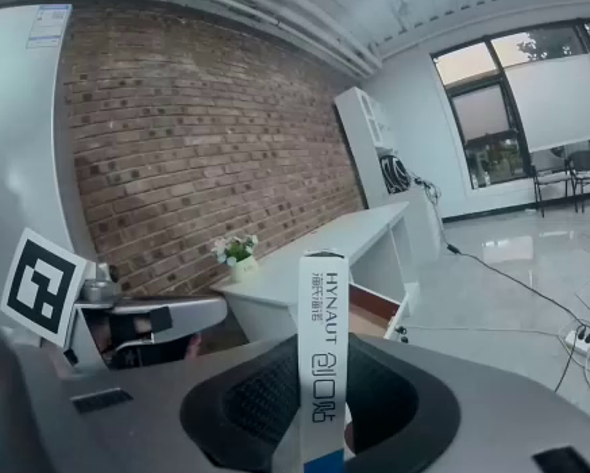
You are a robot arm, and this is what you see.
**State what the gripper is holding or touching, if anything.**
The gripper is holding a slim white box with HYNAUT printed on it.

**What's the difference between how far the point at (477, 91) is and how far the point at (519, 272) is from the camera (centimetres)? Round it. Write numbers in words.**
Eighty-five centimetres.

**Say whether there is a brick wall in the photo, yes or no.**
Yes, there is a brick wall in the photo.

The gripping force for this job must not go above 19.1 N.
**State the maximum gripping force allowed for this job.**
The maximum gripping force allowed is 19.1 N.

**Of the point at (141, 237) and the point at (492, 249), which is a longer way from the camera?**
The point at (492, 249).

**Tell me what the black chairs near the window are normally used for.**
They are normally used for sitting on.

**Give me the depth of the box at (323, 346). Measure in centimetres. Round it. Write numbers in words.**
Nine centimetres.

